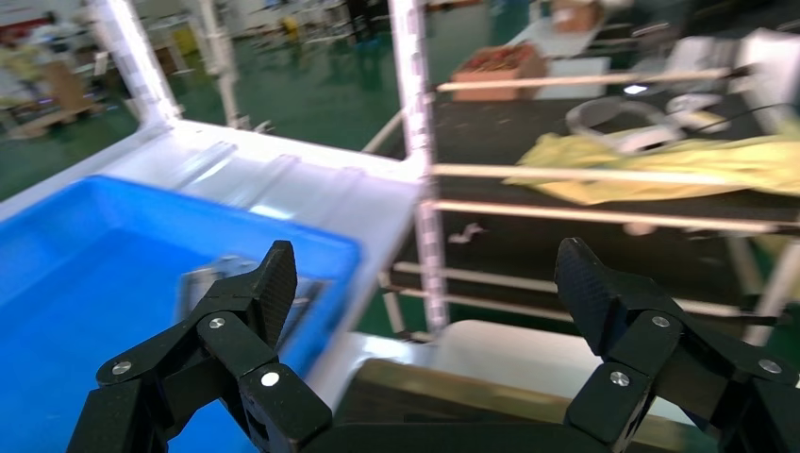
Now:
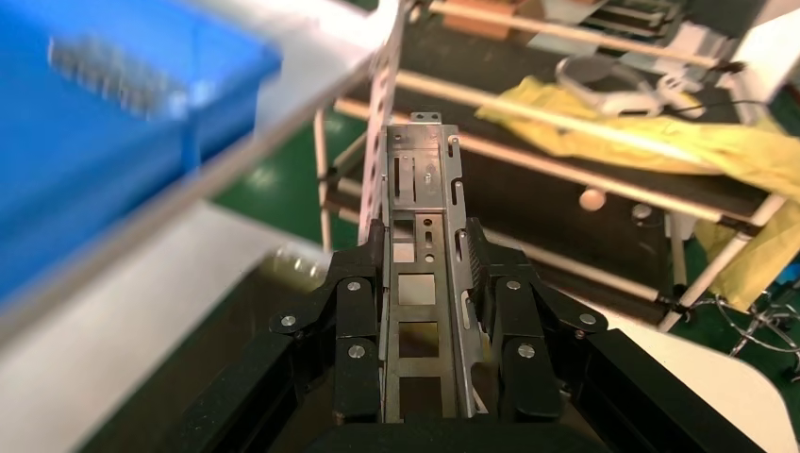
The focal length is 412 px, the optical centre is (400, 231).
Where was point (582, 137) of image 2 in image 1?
[609, 183]
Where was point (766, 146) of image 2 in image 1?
[791, 156]
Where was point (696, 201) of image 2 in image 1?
[737, 218]
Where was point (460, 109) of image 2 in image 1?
[487, 182]
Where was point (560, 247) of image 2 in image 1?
hidden
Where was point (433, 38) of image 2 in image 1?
[449, 116]
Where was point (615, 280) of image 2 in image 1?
[682, 303]
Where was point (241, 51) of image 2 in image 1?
[334, 243]
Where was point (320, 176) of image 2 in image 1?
hidden
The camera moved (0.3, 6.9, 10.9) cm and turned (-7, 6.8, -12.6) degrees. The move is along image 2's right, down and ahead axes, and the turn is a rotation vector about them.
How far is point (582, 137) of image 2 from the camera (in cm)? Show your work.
Match in image 1: (609, 183)
Lens distortion: small
Without the rotation = (609, 183) rotated by (7, -6.8, 12.6) degrees = (564, 176)
Disparity in y = 176 - 137 = 39 px
Pixels from centre = 176 - 231 = -55 px
Depth = (focal length × move down - pixels from centre × move ahead) / disparity = (412 × 6.9 - (-55) × 10.9) / 39 = (2842.8 - (-599.5)) / 39 = 3442.3 / 39 = 88.3 cm
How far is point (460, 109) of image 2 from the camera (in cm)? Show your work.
Match in image 1: (487, 182)
Lens distortion: small
Without the rotation = (487, 182) rotated by (7, -6.8, 12.6) degrees = (453, 147)
Disparity in y = 147 - 109 = 38 px
Pixels from centre = 147 - 231 = -84 px
Depth = (focal length × move down - pixels from centre × move ahead) / disparity = (412 × 6.9 - (-84) × 10.9) / 38 = (2842.8 - (-915.6)) / 38 = 3758.4 / 38 = 98.9 cm
